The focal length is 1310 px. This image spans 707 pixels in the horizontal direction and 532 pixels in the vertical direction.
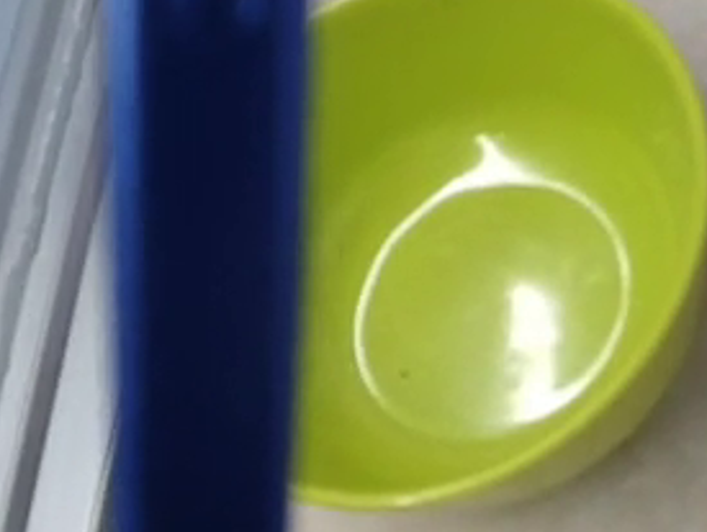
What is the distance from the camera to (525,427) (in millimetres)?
260

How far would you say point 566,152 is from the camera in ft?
0.909

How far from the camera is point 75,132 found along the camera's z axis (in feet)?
1.210

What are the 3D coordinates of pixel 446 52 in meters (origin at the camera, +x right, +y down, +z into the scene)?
(0.020, -0.045, 0.277)

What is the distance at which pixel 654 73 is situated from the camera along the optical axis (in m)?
0.235

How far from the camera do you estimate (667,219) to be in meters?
0.251

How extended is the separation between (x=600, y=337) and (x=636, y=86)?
0.050 meters

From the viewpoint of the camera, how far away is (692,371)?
0.841 feet

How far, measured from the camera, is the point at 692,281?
0.211 meters

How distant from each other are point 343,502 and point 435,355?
0.204 feet

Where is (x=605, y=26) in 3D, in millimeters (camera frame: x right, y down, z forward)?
(48, -45, 245)

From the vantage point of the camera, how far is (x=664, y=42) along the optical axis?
0.228 meters

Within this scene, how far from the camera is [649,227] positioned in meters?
0.259

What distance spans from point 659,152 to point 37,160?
7.60 inches

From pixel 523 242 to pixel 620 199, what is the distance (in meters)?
0.023

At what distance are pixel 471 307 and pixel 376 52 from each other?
0.057 m

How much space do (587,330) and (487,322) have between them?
0.022 meters

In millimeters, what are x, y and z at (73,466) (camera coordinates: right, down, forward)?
(-68, 50, 315)
